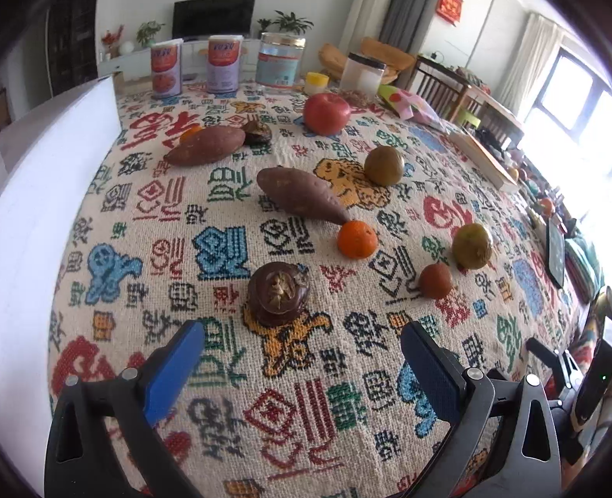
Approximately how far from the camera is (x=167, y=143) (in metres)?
0.25

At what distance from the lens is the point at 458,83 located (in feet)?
4.62

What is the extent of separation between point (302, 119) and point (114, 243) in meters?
0.31

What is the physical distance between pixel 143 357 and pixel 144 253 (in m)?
0.08

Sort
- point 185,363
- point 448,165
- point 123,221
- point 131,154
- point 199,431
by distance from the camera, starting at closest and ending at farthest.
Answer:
point 185,363 → point 199,431 → point 123,221 → point 131,154 → point 448,165

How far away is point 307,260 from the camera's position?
189mm

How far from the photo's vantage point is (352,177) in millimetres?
269

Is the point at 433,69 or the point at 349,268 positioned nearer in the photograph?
the point at 349,268

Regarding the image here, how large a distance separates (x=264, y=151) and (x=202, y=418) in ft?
0.88

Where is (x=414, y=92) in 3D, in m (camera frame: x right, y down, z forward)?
(1.073, -1.551, 1.818)

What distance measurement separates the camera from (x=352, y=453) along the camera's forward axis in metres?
0.11

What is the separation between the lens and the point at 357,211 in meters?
0.24

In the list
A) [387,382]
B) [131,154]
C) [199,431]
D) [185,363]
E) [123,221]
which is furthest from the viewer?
[131,154]

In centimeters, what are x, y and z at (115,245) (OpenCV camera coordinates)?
(-16.3, -0.4, 15.8)

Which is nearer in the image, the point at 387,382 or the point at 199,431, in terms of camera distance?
the point at 199,431

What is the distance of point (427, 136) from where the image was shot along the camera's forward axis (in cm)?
44.1

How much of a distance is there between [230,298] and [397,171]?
0.22 m

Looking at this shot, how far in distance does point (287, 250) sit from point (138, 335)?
0.13 meters

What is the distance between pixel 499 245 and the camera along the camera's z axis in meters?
0.27

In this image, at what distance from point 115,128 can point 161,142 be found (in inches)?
3.67

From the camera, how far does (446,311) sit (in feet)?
0.62

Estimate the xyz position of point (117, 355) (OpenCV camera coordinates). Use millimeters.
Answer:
(-127, 72, 112)

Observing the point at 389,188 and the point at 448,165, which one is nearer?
the point at 389,188
